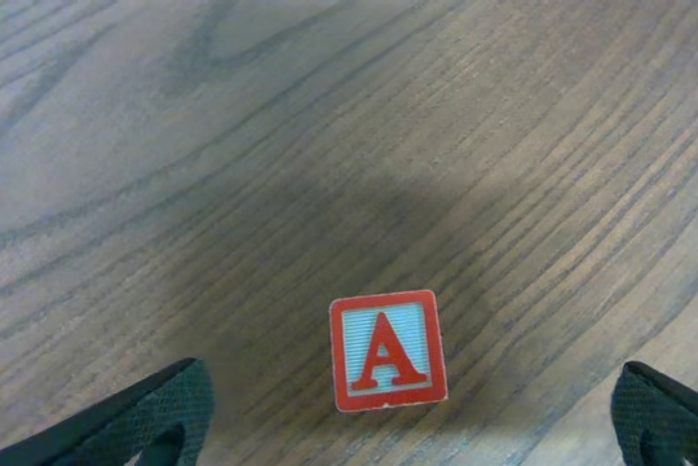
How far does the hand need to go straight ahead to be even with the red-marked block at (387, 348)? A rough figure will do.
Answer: 2cm.
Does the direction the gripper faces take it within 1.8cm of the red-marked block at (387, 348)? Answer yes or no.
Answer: Yes.
